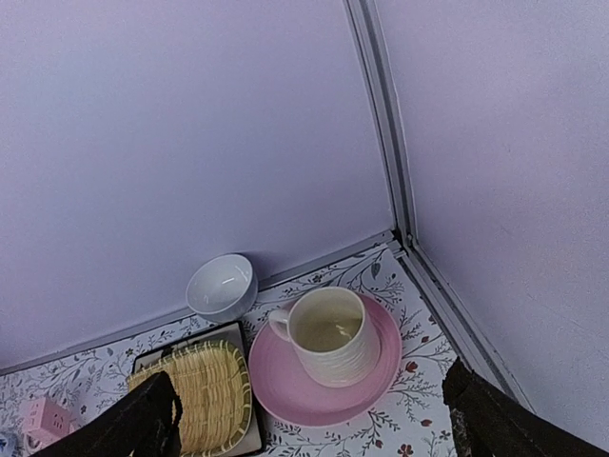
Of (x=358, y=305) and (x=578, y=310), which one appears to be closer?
(x=578, y=310)

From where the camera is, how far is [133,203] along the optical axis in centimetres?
43.2

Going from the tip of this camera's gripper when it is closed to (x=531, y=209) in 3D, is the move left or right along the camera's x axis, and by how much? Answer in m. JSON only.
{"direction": "right", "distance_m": 0.185}

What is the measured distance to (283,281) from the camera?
1.763 feet

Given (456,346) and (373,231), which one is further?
(373,231)

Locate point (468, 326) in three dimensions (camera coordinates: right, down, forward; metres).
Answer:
(0.224, 0.137, 0.395)

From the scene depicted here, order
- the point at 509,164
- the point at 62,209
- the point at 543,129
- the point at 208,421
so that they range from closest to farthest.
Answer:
the point at 543,129 < the point at 509,164 < the point at 208,421 < the point at 62,209

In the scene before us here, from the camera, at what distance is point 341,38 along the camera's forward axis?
1.210 ft

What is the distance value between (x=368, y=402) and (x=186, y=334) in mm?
324

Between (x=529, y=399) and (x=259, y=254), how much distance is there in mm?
455

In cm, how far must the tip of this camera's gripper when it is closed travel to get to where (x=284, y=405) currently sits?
30.8

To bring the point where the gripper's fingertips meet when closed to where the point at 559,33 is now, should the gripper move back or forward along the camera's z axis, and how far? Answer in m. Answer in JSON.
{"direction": "forward", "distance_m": 0.031}

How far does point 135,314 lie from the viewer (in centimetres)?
55.3

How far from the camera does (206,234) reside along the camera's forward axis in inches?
19.37

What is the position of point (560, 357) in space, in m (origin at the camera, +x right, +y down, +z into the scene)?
(0.239, 0.123, 0.222)

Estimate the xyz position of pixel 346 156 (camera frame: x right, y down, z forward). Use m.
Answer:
(0.060, -0.103, 0.470)

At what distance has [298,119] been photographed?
422mm

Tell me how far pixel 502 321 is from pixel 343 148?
0.32m

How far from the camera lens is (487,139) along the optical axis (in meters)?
0.25

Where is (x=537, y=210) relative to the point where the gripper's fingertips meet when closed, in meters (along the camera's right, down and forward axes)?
(0.185, -0.065, 0.123)

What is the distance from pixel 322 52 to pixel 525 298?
371 millimetres

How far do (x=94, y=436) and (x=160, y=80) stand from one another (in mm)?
397

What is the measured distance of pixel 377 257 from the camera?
510 millimetres

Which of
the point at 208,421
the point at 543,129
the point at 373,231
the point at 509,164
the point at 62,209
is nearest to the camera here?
the point at 543,129

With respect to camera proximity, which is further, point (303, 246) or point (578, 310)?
point (303, 246)

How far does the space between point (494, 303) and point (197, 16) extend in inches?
19.42

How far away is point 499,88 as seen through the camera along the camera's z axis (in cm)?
20.5
